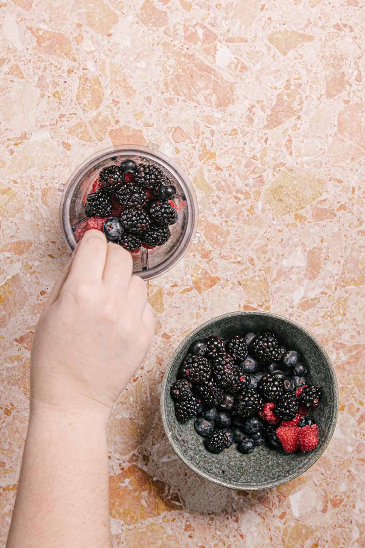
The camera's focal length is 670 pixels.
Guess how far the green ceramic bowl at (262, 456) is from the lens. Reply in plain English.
Roughly 55.0 centimeters from the viewpoint.
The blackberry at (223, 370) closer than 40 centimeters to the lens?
nope
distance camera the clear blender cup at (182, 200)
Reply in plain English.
The clear blender cup at (182, 200) sits about 55.4 centimeters away.
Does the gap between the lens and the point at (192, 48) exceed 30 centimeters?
yep
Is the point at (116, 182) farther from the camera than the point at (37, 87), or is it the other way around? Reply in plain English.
My answer is the point at (37, 87).
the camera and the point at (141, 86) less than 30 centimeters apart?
nope
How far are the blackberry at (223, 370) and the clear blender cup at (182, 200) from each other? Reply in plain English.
The distance is about 14.3 centimeters.
